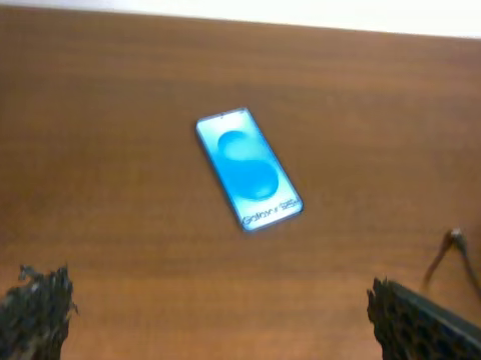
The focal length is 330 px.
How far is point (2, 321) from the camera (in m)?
0.068
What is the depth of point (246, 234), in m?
0.352
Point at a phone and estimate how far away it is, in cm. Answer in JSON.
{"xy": [265, 200], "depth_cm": 36.5}
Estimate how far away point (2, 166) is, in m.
0.365
